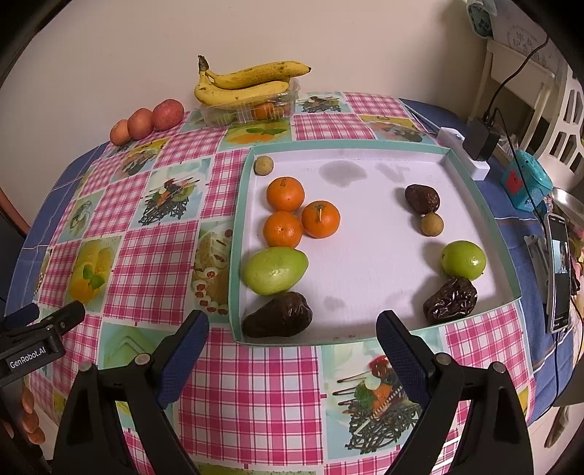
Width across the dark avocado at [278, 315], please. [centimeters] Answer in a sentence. The dark avocado at [278, 315] is roughly 3.0 cm across.
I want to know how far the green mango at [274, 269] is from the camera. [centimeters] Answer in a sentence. Along the camera's viewing axis, the green mango at [274, 269] is 17.4 cm out.
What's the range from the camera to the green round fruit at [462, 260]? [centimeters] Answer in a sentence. Seen from the camera, the green round fruit at [462, 260] lies at a depth of 16.3 cm.
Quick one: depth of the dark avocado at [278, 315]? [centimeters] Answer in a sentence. The camera sees the dark avocado at [278, 315] at a depth of 16.0 cm.
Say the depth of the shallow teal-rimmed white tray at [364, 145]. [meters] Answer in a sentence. The distance between the lens and the shallow teal-rimmed white tray at [364, 145] is 0.264 m.
